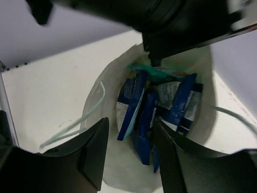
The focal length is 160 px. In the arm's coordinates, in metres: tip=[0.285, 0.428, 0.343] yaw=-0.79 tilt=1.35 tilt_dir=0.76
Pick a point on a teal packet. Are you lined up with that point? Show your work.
Teal packet: pixel (156, 73)
Where the gripper would land, going straight down: (121, 158)
Gap right in the image ≈ 0.055 m
Gap up in the image ≈ 0.122 m
Image right, in the arm's axes = (cos(yaw), sin(yaw)) = (cos(-0.79), sin(-0.79)) = (0.704, -0.710)
Image up, in the arm's axes = (-sin(yaw), cos(yaw)) = (0.710, 0.704)
Move = gap right × image right + gap up × image up = 0.055 × (0.704, -0.710) + 0.122 × (0.710, 0.704) = (0.125, 0.047) m
Target = tip + move = (0.285, 0.428) + (0.125, 0.047) = (0.410, 0.475) m
Length of the move = √(0.125² + 0.047²) = 0.134 m
Lined up (within 0.02 m)? 0.134 ≥ 0.02, so no
